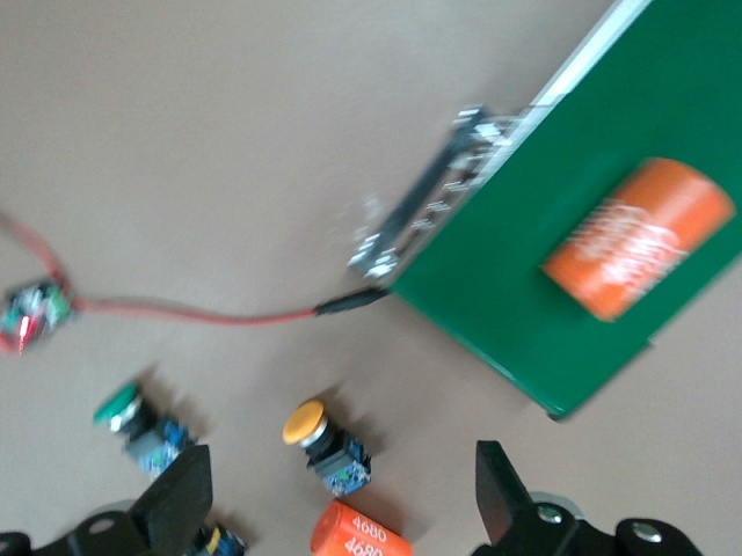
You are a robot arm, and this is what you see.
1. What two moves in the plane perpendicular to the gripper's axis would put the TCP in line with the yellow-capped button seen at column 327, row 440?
The alignment correction needed for the yellow-capped button seen at column 327, row 440 in the gripper's own frame is 2.8 centimeters left and 8.1 centimeters down.
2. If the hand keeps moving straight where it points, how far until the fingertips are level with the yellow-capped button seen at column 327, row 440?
Around 18.8 centimeters to go.
